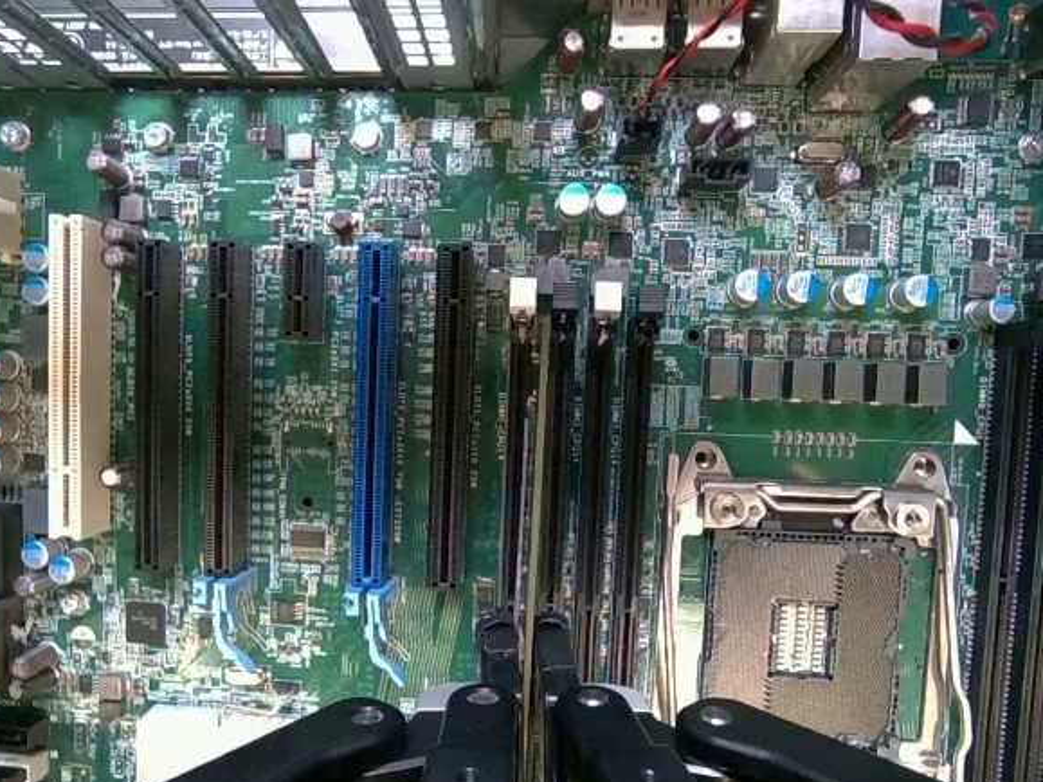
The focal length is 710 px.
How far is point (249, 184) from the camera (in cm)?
19.4
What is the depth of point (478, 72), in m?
0.180
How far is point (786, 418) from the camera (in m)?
0.186
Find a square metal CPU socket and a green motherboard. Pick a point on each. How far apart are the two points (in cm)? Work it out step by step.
Square metal CPU socket: pixel (802, 624), depth ~ 18.7 cm
Green motherboard: pixel (307, 523), depth ~ 19.8 cm
Difference across the image ~ 13.6 cm
Depth difference = 19.8 - 18.7 = 1.1 cm
Distance = sqrt(difference across the image**2 + depth difference**2) = sqrt(13.6**2 + 1.1**2) = 13.6 cm
